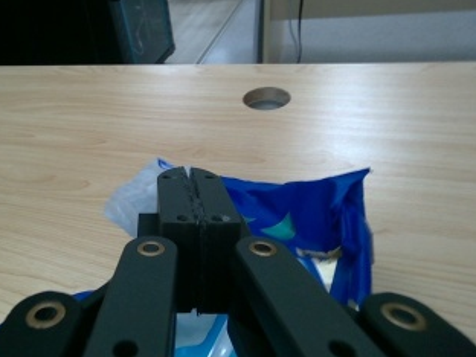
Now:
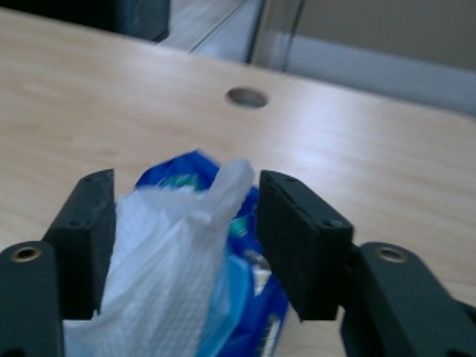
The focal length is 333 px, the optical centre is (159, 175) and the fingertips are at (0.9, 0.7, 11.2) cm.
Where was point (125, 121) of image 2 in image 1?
[140, 152]
